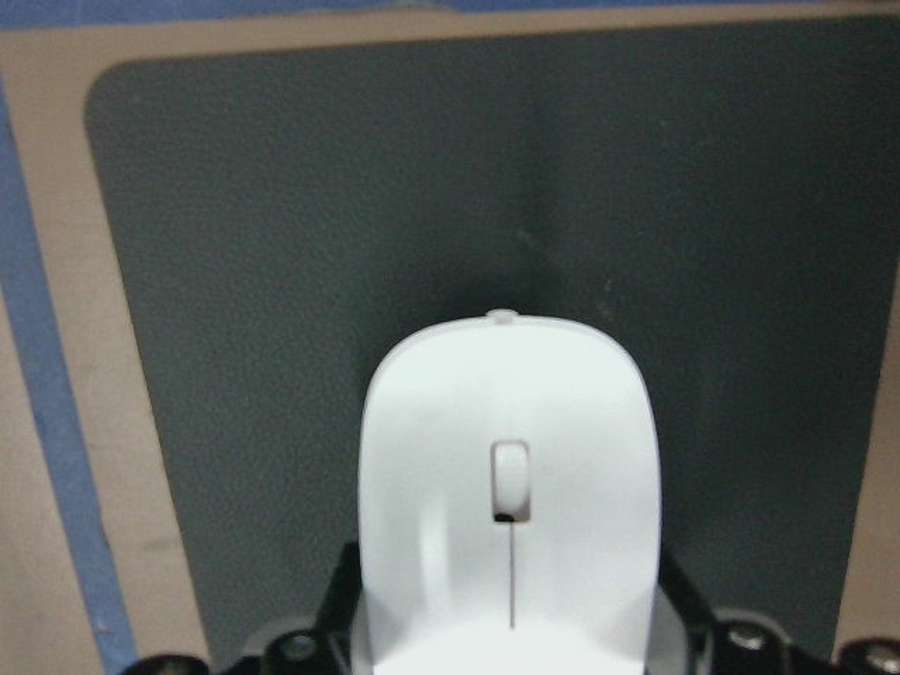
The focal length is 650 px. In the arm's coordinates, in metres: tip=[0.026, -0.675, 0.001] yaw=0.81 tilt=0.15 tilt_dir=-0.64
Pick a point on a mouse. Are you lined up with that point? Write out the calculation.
Mouse: at (511, 453)
Spot straight below the gripper: (500, 572)
Offset right in the image ~ 0.000 m
Offset up in the image ~ 0.044 m
Image right, in the arm's axes = (cos(yaw), sin(yaw)) = (cos(0.81), sin(0.81)) = (0.689, 0.724)
Image up, in the arm's axes = (-sin(yaw), cos(yaw)) = (-0.724, 0.689)
Move = offset right * image right + offset up * image up = 0.000 * (0.689, 0.724) + 0.044 * (-0.724, 0.689) = (-0.032, 0.030) m
Goal = tip + move = (0.026, -0.675) + (-0.032, 0.030) = (-0.006, -0.645) m
Length of the move = sqrt((-0.032)**2 + 0.030**2) = 0.044 m
Lined up (within 0.02 m)? 0.044 >= 0.02, so no
